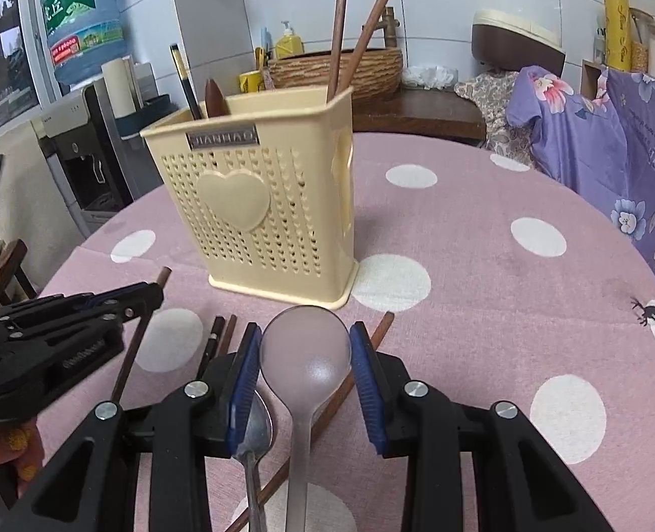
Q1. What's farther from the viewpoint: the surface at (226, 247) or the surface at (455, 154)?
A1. The surface at (455, 154).

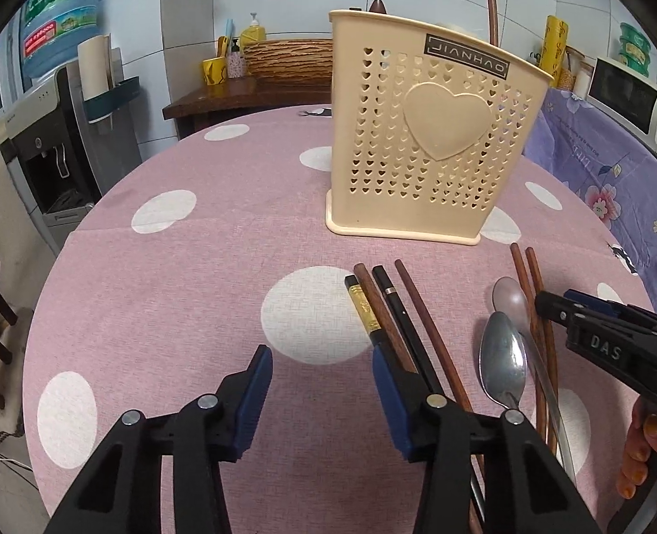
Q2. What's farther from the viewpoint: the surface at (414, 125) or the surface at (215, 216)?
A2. The surface at (215, 216).

